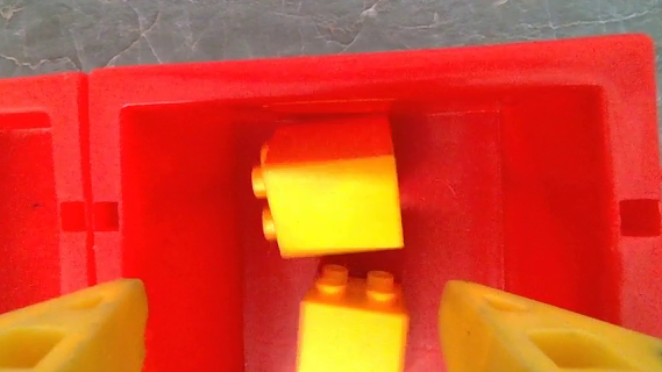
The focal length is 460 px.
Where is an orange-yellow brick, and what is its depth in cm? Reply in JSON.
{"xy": [353, 319], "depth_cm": 13.6}
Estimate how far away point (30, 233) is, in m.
0.197
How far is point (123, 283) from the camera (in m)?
0.086
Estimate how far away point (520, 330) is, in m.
0.070
